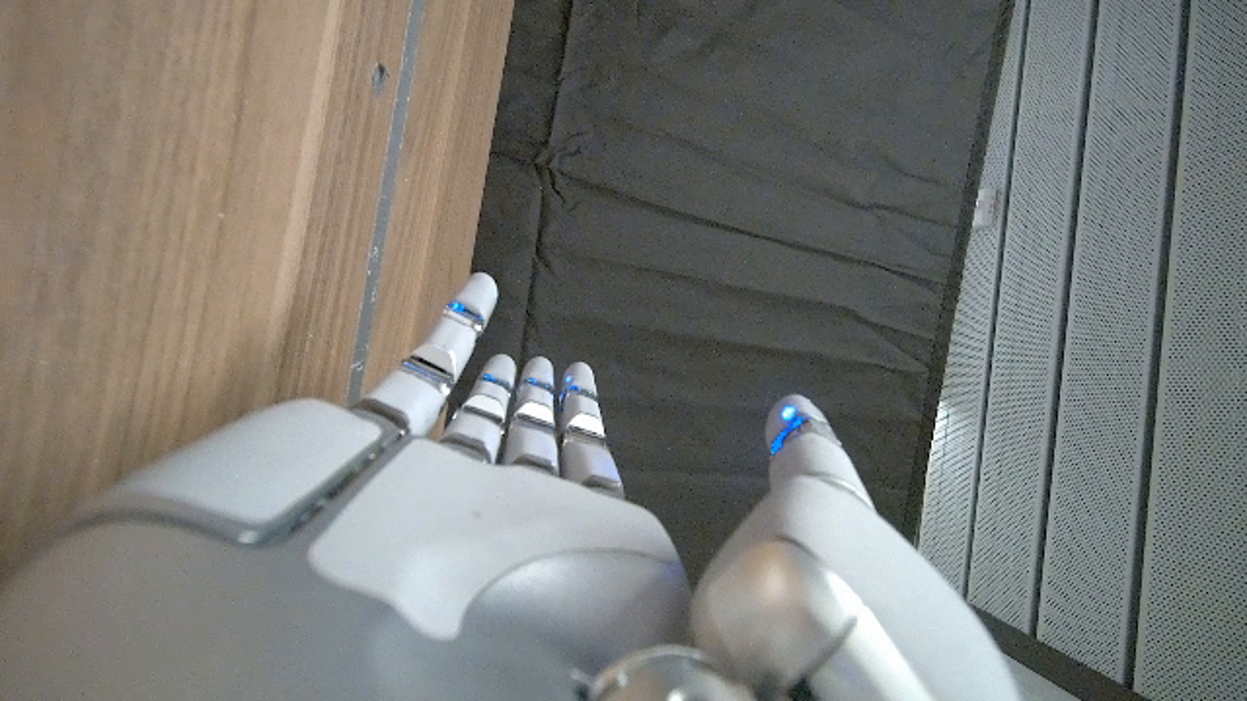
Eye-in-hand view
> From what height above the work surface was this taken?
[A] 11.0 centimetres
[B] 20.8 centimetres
[A]
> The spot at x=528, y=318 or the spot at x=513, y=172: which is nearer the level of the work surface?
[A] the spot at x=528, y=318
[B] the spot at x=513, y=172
[B]
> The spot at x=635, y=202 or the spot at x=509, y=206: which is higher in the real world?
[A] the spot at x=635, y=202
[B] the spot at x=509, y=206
[A]
